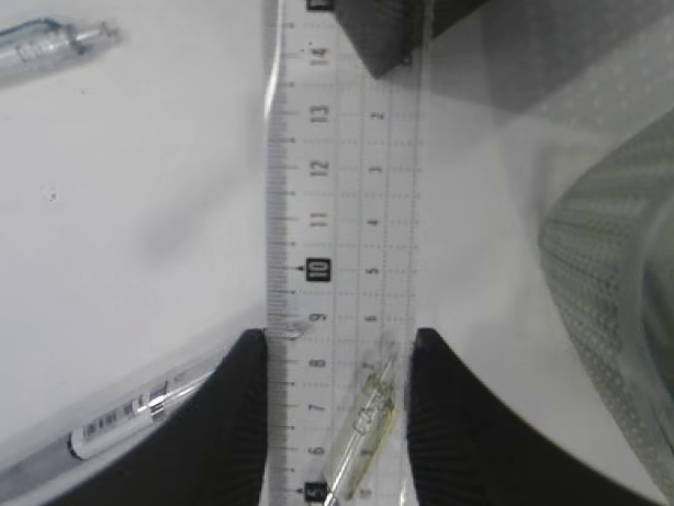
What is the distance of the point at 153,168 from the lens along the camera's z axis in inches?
7.96

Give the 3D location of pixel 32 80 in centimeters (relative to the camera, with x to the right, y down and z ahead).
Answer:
(-11.2, -6.3, 19.7)

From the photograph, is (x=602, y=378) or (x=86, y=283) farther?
(x=86, y=283)

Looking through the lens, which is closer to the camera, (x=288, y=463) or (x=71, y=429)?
(x=288, y=463)

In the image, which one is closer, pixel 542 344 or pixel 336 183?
pixel 336 183

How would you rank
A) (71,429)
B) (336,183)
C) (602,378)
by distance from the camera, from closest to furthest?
(336,183), (602,378), (71,429)

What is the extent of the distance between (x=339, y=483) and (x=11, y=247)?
160 mm

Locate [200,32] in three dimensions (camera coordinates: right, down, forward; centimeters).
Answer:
(-5.0, -8.1, 19.5)

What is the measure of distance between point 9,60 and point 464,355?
7.79 inches

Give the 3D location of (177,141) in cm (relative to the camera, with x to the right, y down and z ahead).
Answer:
(-6.0, -4.2, 20.1)

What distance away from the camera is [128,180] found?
0.665 ft

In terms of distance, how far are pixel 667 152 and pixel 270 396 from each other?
0.109m

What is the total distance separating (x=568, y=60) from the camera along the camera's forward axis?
19.8 centimetres

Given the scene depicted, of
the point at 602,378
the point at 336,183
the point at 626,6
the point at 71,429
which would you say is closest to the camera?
the point at 336,183

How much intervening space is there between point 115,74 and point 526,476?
191mm

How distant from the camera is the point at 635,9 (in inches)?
7.68

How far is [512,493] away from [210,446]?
0.131 ft

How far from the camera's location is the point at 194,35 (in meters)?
0.196

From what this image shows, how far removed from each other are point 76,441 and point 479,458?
0.184 m

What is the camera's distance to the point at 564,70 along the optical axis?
19.8 centimetres

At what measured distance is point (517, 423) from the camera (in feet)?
0.268

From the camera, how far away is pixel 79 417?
0.707ft

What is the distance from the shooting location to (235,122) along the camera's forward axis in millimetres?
200
